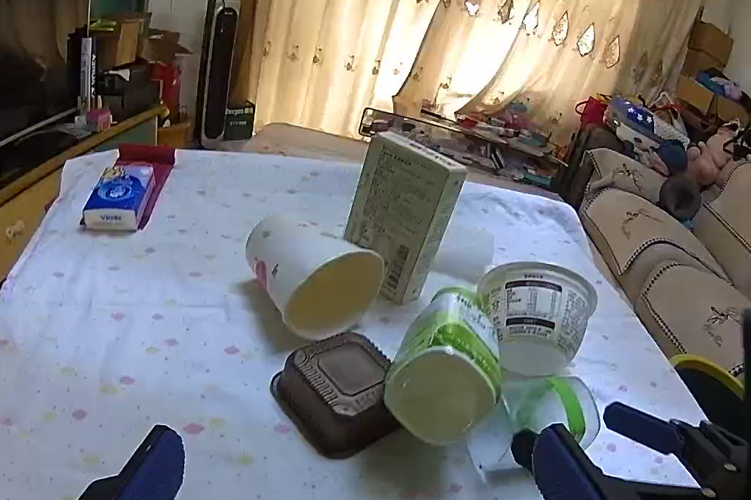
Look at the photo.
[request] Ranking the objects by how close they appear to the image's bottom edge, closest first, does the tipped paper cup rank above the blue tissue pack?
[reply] yes
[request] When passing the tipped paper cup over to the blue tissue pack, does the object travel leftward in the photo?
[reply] yes
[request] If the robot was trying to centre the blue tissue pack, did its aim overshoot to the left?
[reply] no
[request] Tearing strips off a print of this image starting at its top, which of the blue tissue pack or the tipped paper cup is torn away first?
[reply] the blue tissue pack
